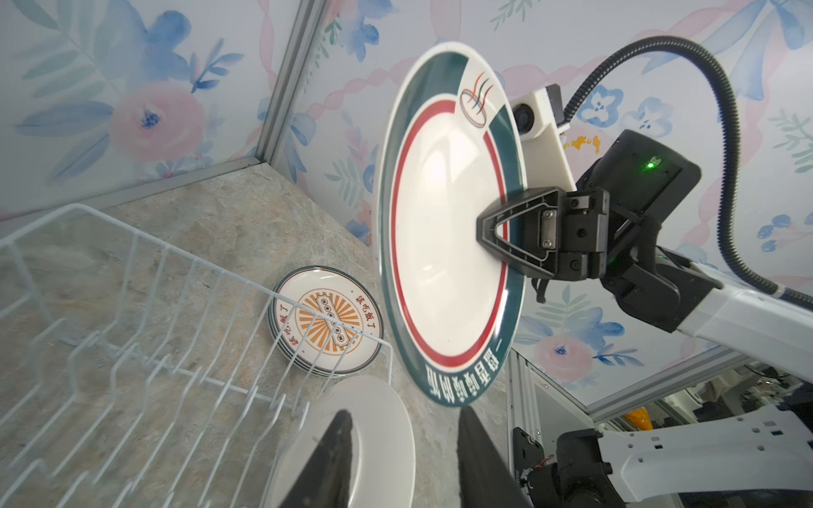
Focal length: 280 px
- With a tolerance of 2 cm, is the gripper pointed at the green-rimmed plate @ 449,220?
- No.
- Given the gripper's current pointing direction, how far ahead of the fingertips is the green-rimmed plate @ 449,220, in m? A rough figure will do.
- 0.10 m.
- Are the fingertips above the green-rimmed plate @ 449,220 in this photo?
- No.
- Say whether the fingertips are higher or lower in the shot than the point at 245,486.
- Higher.
